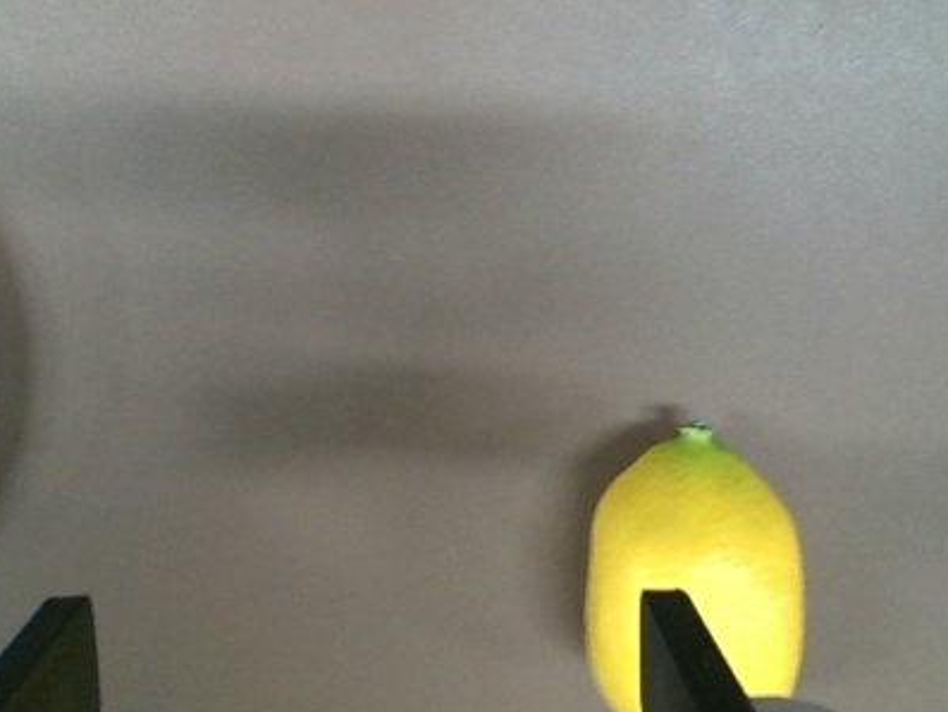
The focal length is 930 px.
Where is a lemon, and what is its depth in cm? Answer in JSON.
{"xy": [688, 519], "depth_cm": 24.4}
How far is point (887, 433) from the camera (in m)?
0.277
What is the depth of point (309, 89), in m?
0.287
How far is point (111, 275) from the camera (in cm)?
30.9
